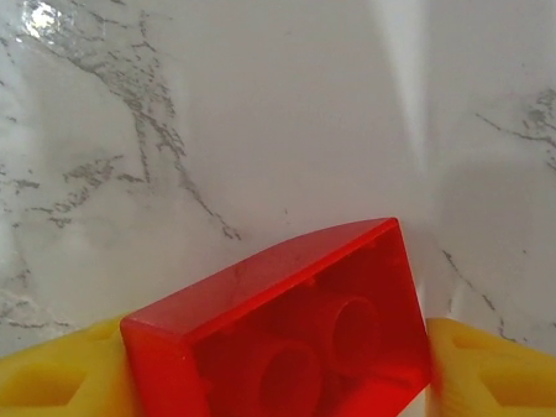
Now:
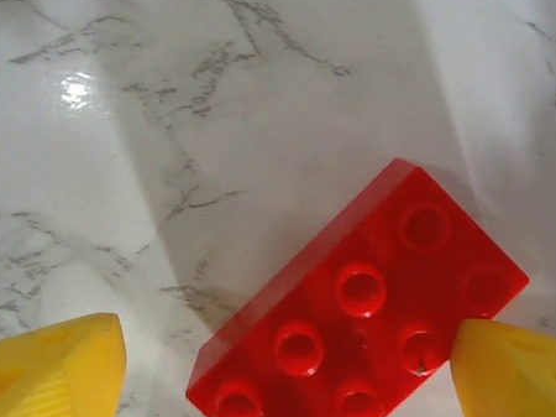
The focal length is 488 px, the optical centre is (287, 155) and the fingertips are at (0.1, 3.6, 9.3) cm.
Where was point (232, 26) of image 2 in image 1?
[128, 139]
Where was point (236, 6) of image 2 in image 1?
[140, 119]
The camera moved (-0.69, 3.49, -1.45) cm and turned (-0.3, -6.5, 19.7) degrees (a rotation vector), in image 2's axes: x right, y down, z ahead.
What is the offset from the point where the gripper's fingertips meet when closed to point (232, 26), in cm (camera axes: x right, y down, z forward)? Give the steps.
Same point in image 1: (128, 139)
Lens distortion: small
Without the rotation = (128, 139) rotated by (0.3, 6.5, -19.7) degrees = (190, 181)
Disparity in y = 181 - 26 = 155 px
Pixels from centre = 181 - 155 = 26 px
Depth = (focal length * move down - pixels from centre * move ahead) / disparity = (488 * 3.49 - 26 * (-1.45)) / 155 = (1703.12 - (-37.7)) / 155 = 1740.82 / 155 = 11.2 cm
Right of the camera = (x - centre x) * depth / focal length = (232 - 287) * 11.2 / 488 = -1.3 cm
Down from the camera = (y - centre y) * depth / focal length = (26 - 155) * 11.2 / 488 = -3.0 cm
Offset = (right, down, depth) - fingertips = (-1.3, -3.0, 11.2) - (0.1, 3.6, 9.3) = (-1.4, -6.6, 1.9) cm
Between the fingers? no
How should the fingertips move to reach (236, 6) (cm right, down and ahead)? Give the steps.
Same point in image 1: (140, 119)
Lens distortion: small
Without the rotation = (140, 119) rotated by (0.3, 6.5, -19.7) degrees = (194, 158)
Disparity in y = 158 - 6 = 152 px
Pixels from centre = 158 - 155 = 3 px
Depth = (focal length * move down - pixels from centre * move ahead) / disparity = (488 * 3.49 - 3 * (-1.45)) / 152 = (1703.12 - (-4.35)) / 152 = 1707.47 / 152 = 11.2 cm
Right of the camera = (x - centre x) * depth / focal length = (236 - 287) * 11.2 / 488 = -1.2 cm
Down from the camera = (y - centre y) * depth / focal length = (6 - 155) * 11.2 / 488 = -3.4 cm
Offset = (right, down, depth) - fingertips = (-1.2, -3.4, 11.2) - (0.1, 3.6, 9.3) = (-1.3, -7.0, 1.9) cm
Between the fingers? no
